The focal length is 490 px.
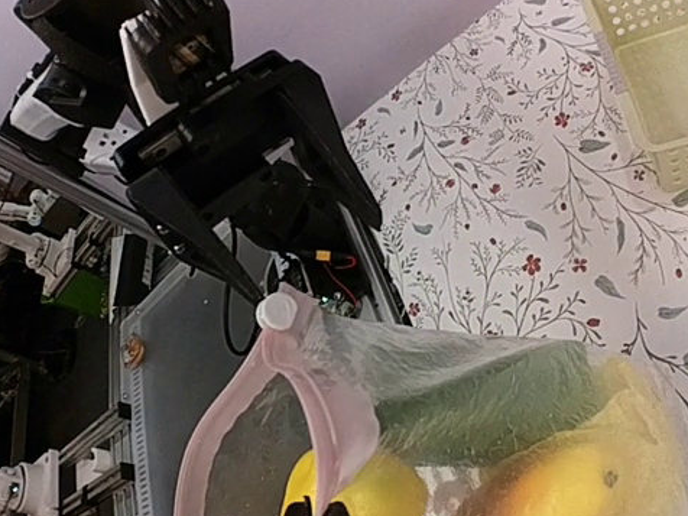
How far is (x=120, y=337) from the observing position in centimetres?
87.8

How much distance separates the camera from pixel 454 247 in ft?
1.626

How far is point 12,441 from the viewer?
265.8 centimetres

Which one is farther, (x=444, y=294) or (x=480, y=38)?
(x=480, y=38)

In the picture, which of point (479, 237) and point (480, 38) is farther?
point (480, 38)

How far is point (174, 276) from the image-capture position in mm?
828

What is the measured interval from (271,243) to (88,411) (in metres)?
2.572

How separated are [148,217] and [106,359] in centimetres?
278.3

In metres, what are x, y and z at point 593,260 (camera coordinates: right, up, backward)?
(0.219, -0.002, -0.396)

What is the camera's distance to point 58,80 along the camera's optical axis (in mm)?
289

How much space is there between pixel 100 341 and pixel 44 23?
116.18 inches

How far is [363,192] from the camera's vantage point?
22.1 centimetres

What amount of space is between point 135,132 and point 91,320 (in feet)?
9.545

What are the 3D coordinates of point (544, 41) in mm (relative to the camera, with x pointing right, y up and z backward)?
(243, 259, -521)

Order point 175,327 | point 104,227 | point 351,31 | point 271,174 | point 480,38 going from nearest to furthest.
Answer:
point 271,174, point 480,38, point 351,31, point 175,327, point 104,227

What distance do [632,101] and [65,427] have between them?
3273 millimetres

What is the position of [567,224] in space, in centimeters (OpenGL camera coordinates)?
(20.6, 3.1, -42.4)

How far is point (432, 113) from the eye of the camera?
0.593 meters

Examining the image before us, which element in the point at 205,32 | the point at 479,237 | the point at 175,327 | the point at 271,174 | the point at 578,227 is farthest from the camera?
the point at 175,327

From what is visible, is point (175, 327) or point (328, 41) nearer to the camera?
point (328, 41)

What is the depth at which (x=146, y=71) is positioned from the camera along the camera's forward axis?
6.61 inches

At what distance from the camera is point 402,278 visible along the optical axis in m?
0.522

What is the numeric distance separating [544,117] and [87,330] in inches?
125.15
